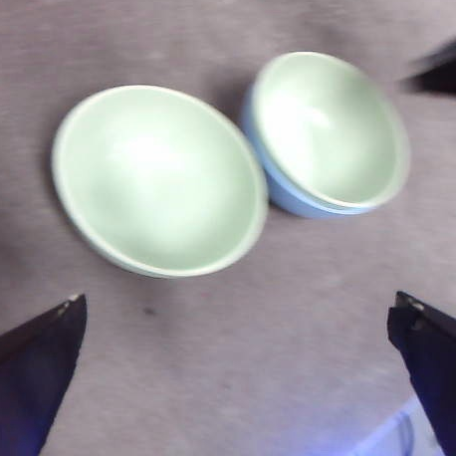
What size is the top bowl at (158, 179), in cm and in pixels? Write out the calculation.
Real size: about 14.0 cm
Edge pixels: (110, 88), (206, 273)
Size in the image = sqrt((206 - 110)^2 + (273 - 88)^2) = 208 px
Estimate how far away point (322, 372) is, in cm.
34.5
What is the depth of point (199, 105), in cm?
33.4
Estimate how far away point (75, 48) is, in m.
0.373
